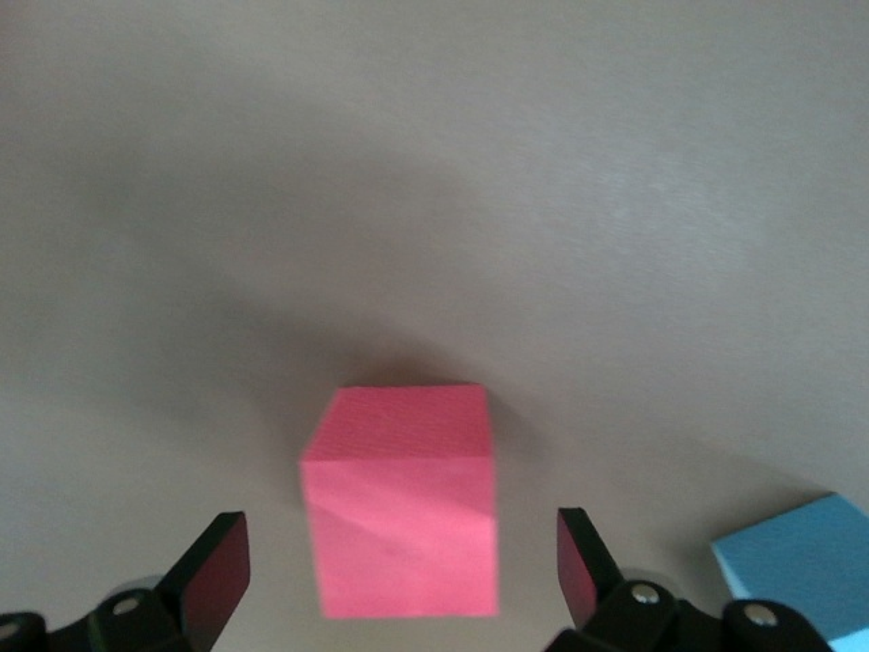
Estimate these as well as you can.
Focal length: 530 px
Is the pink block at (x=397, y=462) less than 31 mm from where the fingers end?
yes
